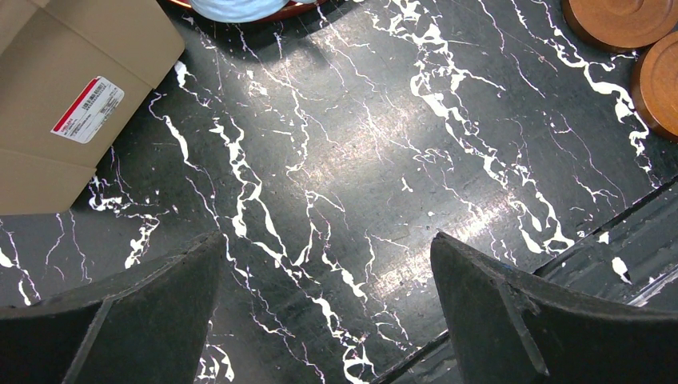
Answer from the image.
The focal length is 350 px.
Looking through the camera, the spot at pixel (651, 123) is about 32.4 centimetres away.
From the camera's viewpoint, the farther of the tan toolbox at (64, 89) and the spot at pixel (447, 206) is the spot at pixel (447, 206).
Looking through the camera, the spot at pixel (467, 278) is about 10.9 centimetres away.
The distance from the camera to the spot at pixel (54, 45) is 21.2 centimetres.
